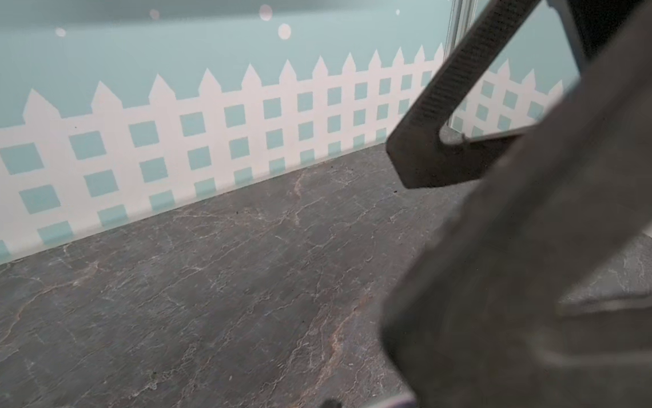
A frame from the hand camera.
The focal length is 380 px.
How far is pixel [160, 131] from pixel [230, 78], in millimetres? 116 mm.
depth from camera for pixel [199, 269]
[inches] 19.3 in.
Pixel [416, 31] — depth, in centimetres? 74.1 cm.
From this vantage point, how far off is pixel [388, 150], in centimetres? 10.7 cm.
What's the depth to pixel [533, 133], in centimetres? 3.1 cm.
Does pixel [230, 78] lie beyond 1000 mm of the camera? No.
